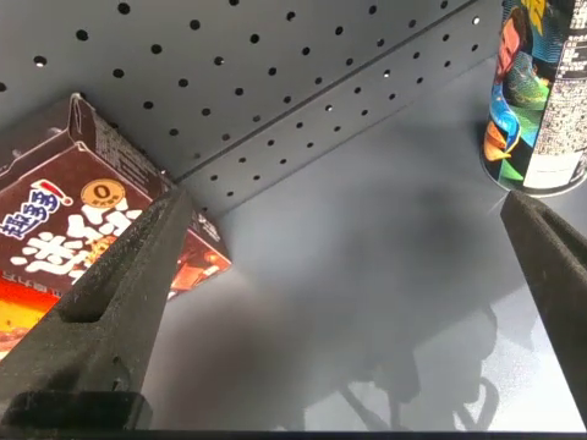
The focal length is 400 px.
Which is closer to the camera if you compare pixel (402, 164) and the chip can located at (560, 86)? chip can located at (560, 86)
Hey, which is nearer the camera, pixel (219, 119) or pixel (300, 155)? pixel (219, 119)
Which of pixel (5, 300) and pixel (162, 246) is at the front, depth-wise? pixel (162, 246)
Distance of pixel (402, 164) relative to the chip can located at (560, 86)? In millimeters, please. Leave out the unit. 127
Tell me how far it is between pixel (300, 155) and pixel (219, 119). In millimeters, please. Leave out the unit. 74
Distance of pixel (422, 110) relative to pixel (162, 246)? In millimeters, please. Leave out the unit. 264
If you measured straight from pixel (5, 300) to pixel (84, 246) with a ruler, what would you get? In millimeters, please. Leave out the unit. 71
